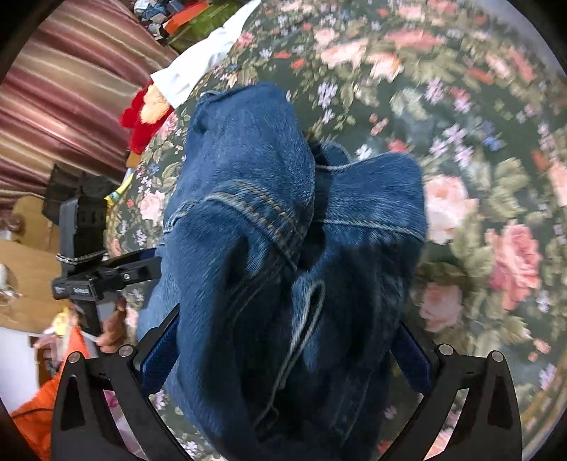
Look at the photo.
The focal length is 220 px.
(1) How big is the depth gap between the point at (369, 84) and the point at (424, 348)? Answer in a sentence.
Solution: The difference in camera distance, the point at (369, 84) minus the point at (424, 348), is 2.6 inches.
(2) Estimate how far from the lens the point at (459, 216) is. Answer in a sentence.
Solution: The distance between the lens and the point at (459, 216) is 4.2 inches.
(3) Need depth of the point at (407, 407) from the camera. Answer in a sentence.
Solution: The camera's distance to the point at (407, 407) comes out to 4.1 inches.
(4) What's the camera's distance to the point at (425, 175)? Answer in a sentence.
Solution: The camera's distance to the point at (425, 175) comes out to 4.7 inches.
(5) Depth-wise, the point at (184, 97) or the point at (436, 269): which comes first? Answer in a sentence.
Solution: Of the two, the point at (184, 97) and the point at (436, 269), the one nearest the camera is the point at (436, 269).
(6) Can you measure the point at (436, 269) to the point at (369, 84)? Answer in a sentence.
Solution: A straight line from the point at (436, 269) to the point at (369, 84) would be 5.8 inches long.
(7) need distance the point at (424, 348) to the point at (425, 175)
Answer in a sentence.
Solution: Taking depth into account, the point at (424, 348) and the point at (425, 175) are 4.2 inches apart.
